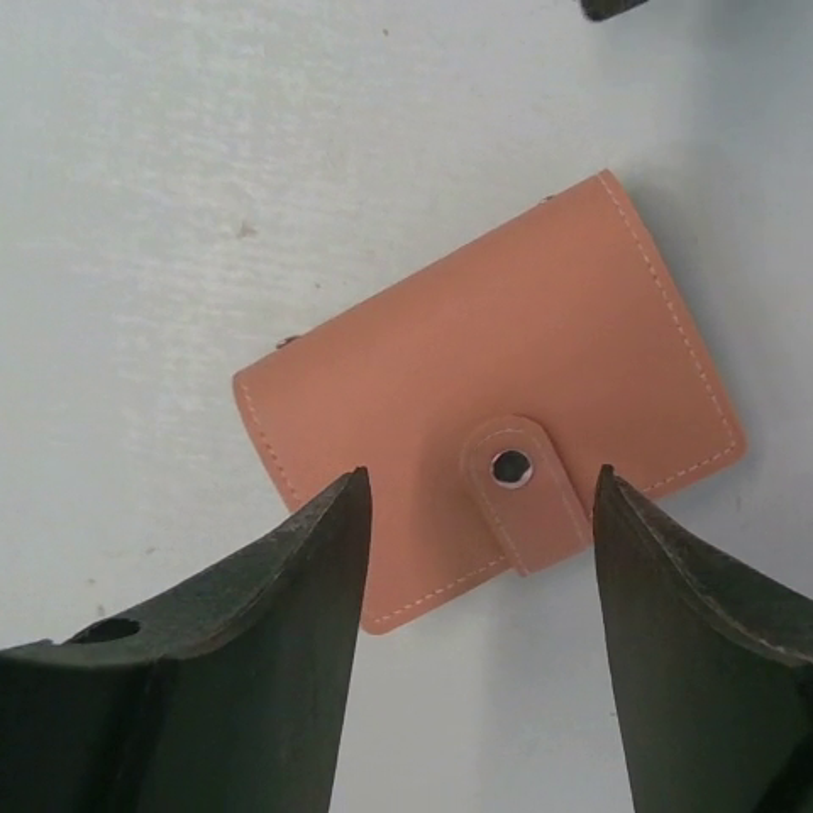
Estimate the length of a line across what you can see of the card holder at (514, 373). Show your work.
Physical size: about 7.6 cm
Opposite edges: (415, 274), (570, 554)
Size in pixels = sqrt((570 - 415)^2 + (554 - 274)^2) = 320 px
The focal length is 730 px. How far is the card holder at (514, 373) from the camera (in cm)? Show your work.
Distance = focal length * physical size / size in pixels = 730 * 7.6 / 320 = 17.3 cm
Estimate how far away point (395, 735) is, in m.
0.214
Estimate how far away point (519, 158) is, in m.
0.183
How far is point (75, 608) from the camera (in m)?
0.211
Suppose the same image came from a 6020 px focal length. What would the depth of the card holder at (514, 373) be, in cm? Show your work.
Distance = focal length * physical size / size in pixels = 6020 * 7.6 / 320 = 143.0 cm
